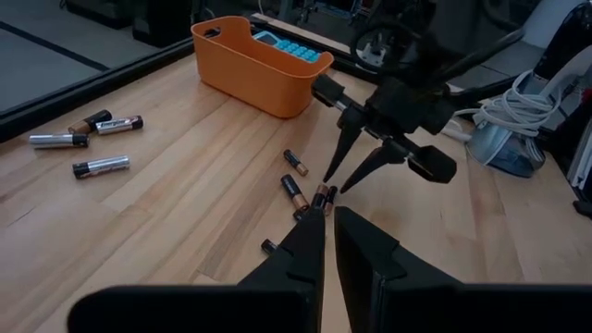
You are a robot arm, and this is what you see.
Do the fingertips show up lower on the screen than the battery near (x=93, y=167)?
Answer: yes
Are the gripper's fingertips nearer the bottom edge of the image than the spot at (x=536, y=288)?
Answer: no
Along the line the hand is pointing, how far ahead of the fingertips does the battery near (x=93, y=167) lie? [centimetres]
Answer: 18.4
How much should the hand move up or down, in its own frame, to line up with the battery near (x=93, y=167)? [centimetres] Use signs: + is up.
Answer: -4.5
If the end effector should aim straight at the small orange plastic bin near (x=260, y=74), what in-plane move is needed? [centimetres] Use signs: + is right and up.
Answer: -6.4, 3.7
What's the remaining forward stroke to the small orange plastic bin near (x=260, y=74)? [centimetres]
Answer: 34.4
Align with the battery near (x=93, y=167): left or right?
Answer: left
